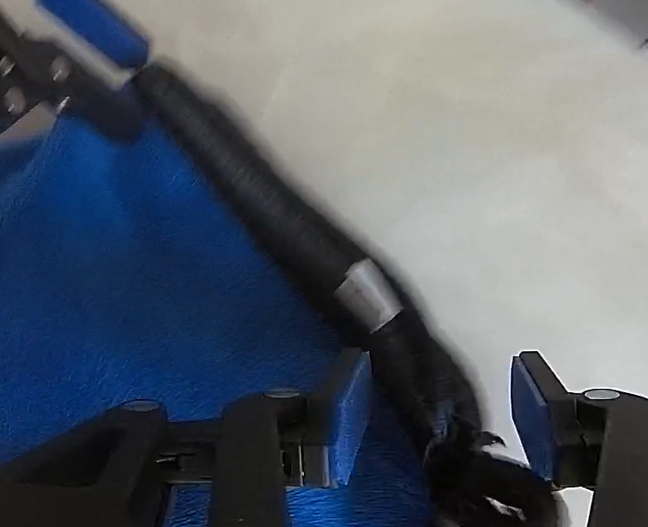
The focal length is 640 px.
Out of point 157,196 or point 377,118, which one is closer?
point 157,196

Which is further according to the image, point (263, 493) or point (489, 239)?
point (489, 239)

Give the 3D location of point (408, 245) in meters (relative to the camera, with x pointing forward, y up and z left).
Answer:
(0.236, 0.007, -0.031)

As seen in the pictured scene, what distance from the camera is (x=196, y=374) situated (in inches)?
6.52

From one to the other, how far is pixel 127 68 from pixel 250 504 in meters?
0.20

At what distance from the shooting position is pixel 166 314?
0.572 ft

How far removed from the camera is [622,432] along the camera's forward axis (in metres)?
0.08

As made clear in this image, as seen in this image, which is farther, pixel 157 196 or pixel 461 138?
pixel 461 138

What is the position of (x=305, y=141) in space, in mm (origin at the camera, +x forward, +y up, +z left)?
(260, 49, 8)

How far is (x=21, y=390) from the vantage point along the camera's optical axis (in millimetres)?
152

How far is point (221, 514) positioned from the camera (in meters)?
0.07

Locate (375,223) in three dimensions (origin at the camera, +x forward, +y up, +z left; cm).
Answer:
(24.0, 1.5, -1.9)

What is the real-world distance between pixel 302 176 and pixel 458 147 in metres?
0.07

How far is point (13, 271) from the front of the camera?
172 mm

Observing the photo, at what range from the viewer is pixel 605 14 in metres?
0.92

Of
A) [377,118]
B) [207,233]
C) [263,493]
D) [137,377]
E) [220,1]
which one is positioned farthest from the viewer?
[220,1]

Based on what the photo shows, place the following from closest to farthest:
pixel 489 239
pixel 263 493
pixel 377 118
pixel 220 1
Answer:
pixel 263 493
pixel 489 239
pixel 377 118
pixel 220 1

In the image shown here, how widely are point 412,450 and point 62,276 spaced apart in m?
0.11

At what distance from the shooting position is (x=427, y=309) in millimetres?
219

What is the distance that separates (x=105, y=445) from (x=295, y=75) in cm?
23.0

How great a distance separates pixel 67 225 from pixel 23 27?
5.74 inches

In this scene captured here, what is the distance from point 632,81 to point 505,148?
13.8 cm

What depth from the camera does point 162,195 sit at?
0.714 feet
